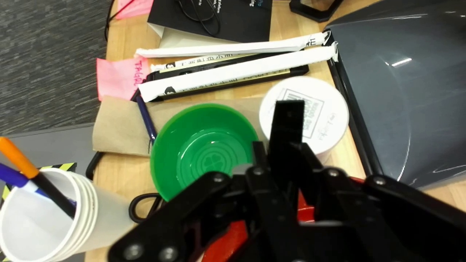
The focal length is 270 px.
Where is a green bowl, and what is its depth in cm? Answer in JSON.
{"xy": [202, 145], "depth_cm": 32.9}
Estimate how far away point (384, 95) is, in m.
0.316
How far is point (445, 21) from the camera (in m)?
0.334
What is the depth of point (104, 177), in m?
0.353
